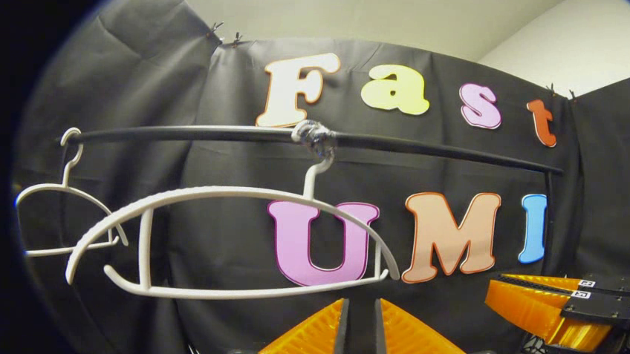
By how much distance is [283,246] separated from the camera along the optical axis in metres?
0.637

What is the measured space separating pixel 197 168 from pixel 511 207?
106.9 cm

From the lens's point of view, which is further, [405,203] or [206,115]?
[206,115]

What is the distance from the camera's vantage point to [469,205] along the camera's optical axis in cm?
60.8

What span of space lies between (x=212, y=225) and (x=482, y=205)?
85.1 cm

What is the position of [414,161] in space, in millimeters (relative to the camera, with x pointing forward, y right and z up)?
(663, 296, 56)

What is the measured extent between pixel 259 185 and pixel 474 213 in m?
0.666

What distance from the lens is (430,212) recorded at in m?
0.609

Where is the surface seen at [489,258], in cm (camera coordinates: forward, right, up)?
(56.0, 54.3, -29.6)

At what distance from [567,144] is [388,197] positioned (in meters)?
0.970

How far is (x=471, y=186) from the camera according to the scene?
2.059ft

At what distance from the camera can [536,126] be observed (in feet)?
2.263

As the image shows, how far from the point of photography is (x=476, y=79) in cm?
77.1

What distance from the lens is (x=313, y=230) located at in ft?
2.145

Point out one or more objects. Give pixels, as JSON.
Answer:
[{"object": "white plastic hanger", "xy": [232, 240]}, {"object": "black rail", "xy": [411, 144]}]

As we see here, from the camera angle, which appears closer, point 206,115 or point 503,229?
point 503,229

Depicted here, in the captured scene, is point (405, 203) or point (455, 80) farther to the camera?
point (455, 80)

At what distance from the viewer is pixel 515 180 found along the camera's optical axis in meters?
0.629
